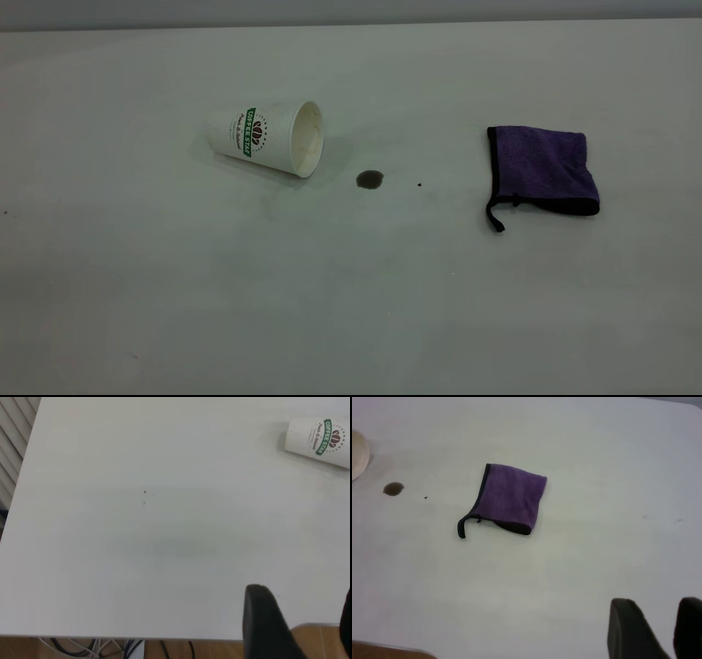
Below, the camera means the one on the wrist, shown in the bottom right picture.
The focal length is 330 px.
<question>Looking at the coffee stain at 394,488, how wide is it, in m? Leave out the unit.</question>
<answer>0.033</answer>
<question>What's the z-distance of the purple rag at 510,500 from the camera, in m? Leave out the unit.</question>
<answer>0.566</answer>
